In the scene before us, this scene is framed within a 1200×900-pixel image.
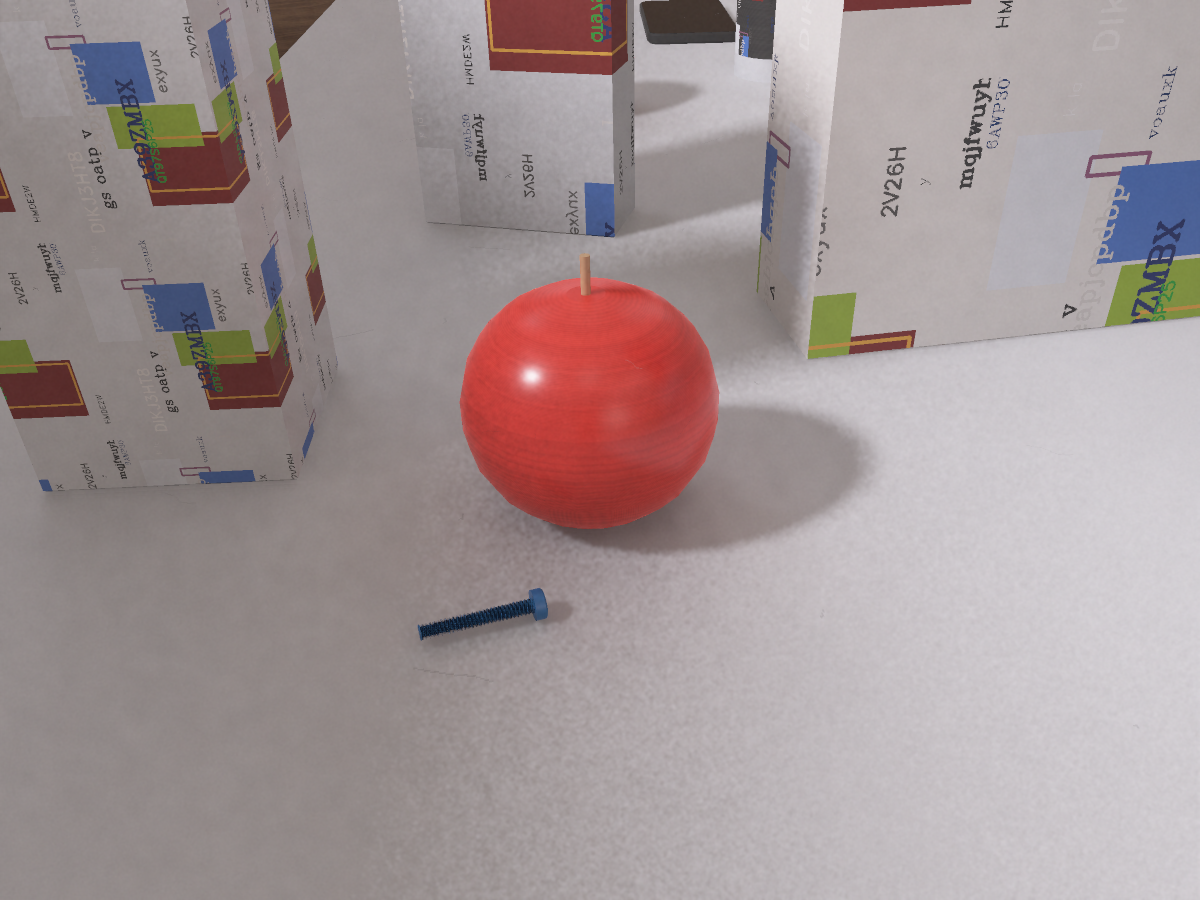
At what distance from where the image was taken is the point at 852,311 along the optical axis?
34.0cm

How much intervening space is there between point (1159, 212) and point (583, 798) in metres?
0.28

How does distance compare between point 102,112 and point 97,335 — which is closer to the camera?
point 102,112

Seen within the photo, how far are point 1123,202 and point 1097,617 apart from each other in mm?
168

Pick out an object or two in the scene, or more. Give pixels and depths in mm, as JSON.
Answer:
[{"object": "phone", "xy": [686, 22], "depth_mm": 823}]

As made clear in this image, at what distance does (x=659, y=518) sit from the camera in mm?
274

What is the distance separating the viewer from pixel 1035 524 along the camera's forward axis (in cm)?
26.8

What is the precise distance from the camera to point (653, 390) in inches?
9.25

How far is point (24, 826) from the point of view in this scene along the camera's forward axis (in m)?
0.20

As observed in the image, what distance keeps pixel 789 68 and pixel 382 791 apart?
0.850ft

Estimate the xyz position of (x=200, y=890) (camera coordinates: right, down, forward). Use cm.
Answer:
(-7.4, 8.1, 18.3)

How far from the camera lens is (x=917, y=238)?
329 mm

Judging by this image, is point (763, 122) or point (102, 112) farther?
point (763, 122)

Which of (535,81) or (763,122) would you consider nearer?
(535,81)

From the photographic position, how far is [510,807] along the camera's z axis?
197 millimetres

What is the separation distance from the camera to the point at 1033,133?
316 millimetres

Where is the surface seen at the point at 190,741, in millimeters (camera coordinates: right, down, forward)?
(-88, 62, 212)

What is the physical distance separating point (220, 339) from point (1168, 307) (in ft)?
1.07
